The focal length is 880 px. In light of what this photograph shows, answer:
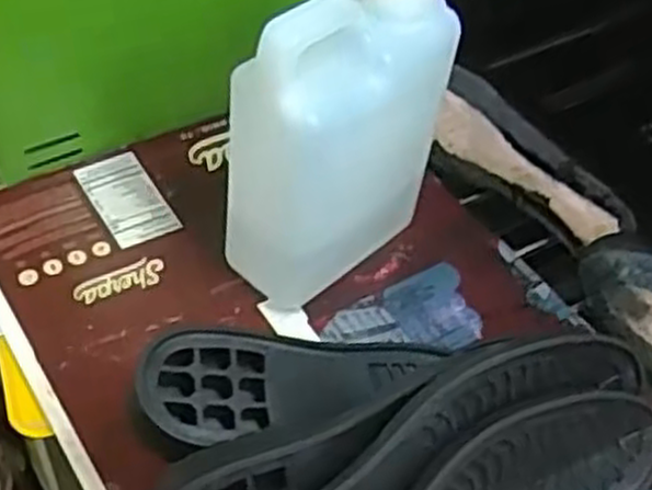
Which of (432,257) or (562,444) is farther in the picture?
(432,257)

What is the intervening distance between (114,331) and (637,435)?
1.000ft

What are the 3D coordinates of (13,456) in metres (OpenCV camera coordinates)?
(-0.389, 0.263, 1.058)

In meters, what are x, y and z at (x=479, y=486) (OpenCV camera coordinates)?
(0.071, 0.112, 0.403)

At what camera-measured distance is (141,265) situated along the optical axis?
0.573m

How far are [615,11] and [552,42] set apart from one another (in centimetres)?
8.8

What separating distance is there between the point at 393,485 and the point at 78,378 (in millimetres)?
217

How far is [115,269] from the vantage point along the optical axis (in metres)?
0.570

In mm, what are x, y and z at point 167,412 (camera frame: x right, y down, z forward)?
(-76, 80, 412)

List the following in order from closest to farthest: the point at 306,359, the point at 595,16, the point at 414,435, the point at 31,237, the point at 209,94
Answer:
1. the point at 414,435
2. the point at 306,359
3. the point at 31,237
4. the point at 209,94
5. the point at 595,16

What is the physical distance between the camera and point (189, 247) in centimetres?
59.3

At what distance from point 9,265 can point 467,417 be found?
320 mm

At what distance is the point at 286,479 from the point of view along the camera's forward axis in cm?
39.7

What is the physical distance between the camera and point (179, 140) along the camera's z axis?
665mm

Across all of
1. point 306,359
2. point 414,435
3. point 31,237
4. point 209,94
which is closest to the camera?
point 414,435

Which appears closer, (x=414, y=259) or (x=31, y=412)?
(x=31, y=412)

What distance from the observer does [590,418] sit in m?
0.432

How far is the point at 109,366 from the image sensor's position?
0.517 metres

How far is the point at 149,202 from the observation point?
61.7 centimetres

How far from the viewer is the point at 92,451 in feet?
1.567

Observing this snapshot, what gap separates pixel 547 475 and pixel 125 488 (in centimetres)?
22.2

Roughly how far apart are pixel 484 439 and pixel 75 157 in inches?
14.72

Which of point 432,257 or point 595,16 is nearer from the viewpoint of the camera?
point 432,257
